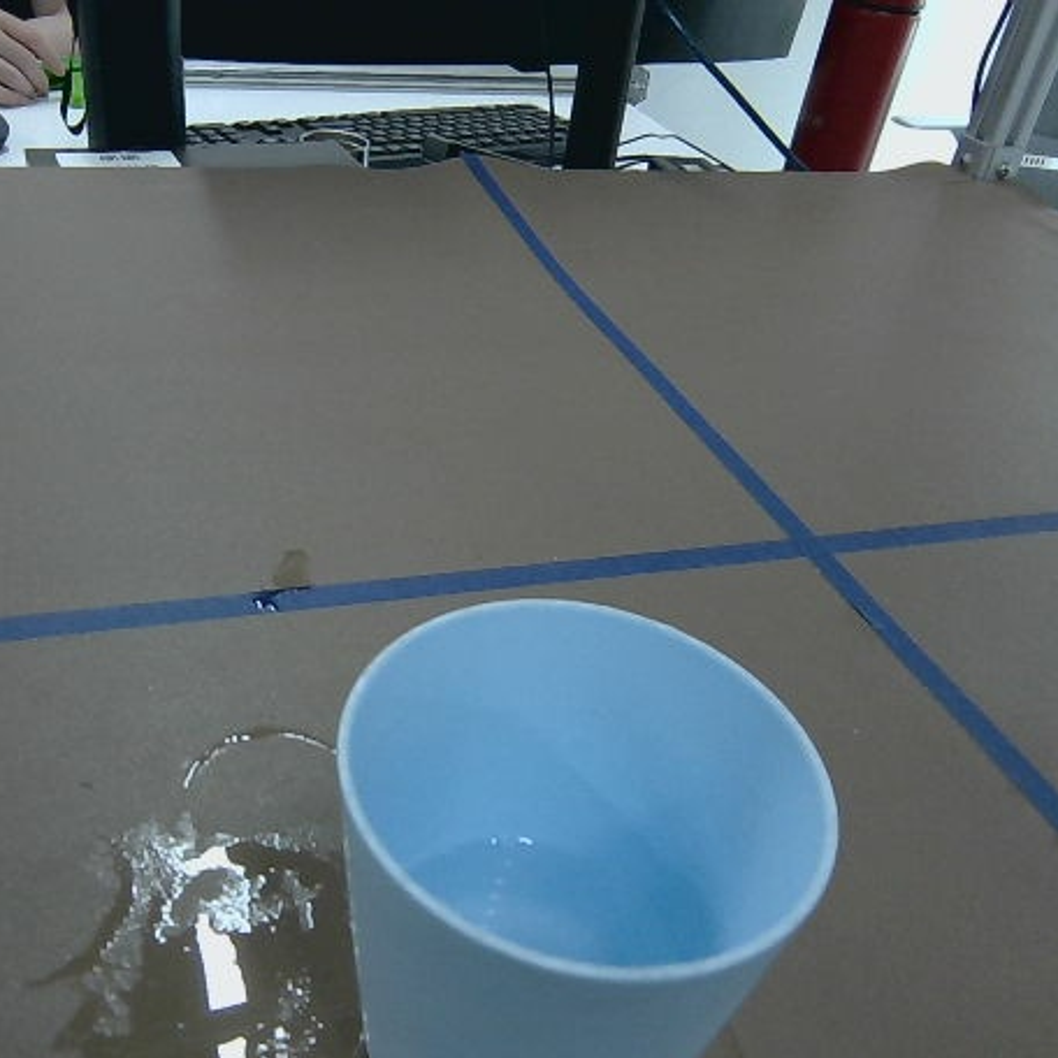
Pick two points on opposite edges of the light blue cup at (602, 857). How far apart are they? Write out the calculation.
Physical size ≈ 7.0 cm
Edges: (346, 857), (834, 857)
Apparent size = 834 − 346 = 488 px
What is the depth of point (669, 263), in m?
0.572
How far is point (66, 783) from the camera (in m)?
0.258
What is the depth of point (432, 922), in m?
0.142
